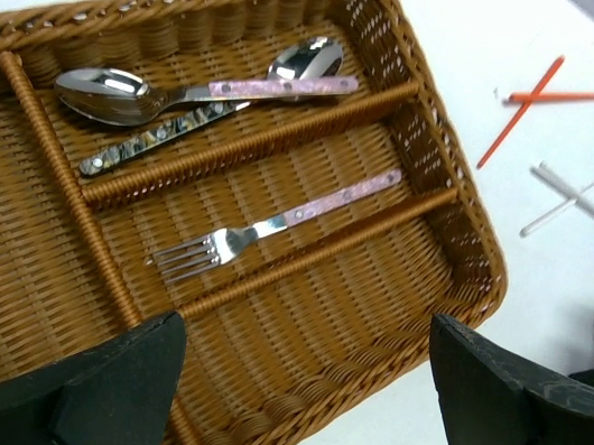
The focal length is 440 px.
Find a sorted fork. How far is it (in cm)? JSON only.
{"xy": [219, 247], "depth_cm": 32.0}
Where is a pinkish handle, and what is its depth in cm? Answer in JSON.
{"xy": [331, 202], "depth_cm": 34.9}
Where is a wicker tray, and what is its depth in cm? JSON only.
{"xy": [300, 327], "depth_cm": 34.3}
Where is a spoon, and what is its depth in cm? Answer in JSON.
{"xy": [313, 58], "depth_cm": 33.4}
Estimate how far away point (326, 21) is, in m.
0.366
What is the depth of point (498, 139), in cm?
44.7
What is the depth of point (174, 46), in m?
0.309
